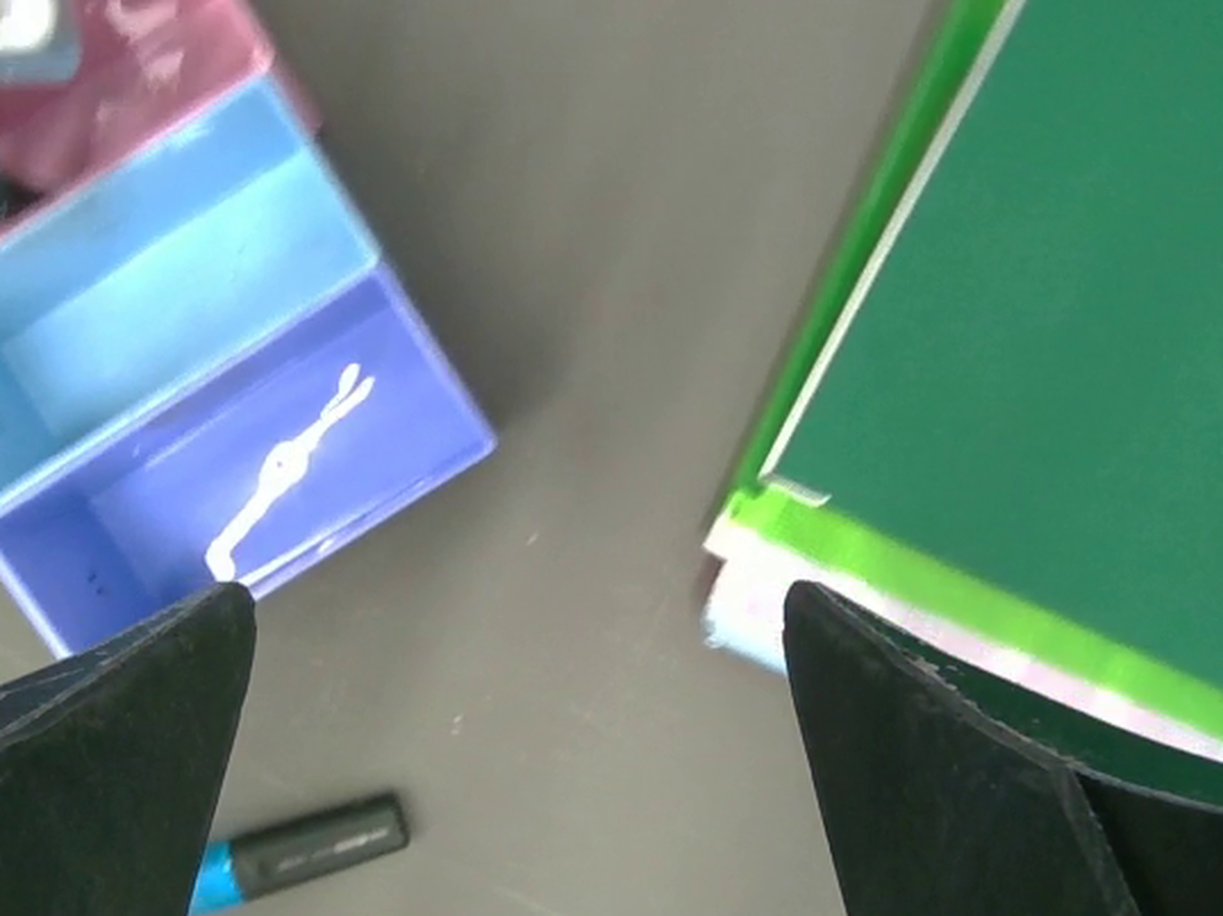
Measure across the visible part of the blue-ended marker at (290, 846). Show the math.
True size ~ 2.6 cm
Endpoints: (283, 823), (303, 883)
Size in the image = sqrt((303 - 283)**2 + (883 - 823)**2) = 63 px
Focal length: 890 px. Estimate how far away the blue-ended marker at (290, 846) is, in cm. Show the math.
Distance = focal length * true size / size in the image = 890 * 2.6 / 63 = 36.7 cm
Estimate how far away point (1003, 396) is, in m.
0.341
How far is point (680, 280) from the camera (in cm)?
37.1
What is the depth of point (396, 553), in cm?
37.9
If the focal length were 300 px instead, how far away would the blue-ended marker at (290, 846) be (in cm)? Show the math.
Distance = focal length * true size / size in the image = 300 * 2.6 / 63 = 12.4 cm
